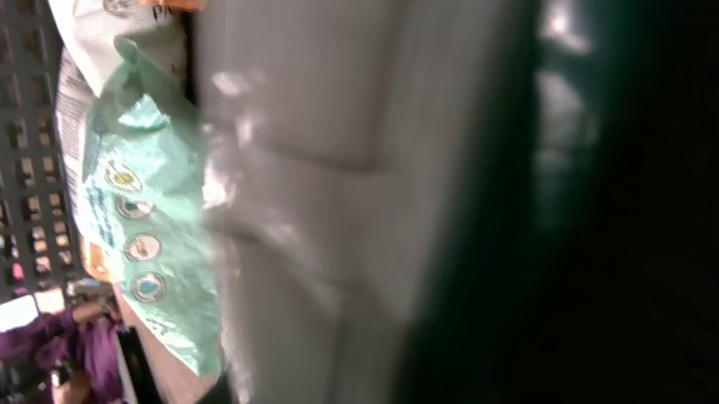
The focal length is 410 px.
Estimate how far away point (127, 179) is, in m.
0.13
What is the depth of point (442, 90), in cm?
7.7
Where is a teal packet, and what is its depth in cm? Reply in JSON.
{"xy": [144, 153], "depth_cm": 12.7}
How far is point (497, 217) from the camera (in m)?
0.07
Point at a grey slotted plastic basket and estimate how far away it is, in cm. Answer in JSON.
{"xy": [0, 252], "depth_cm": 37.1}
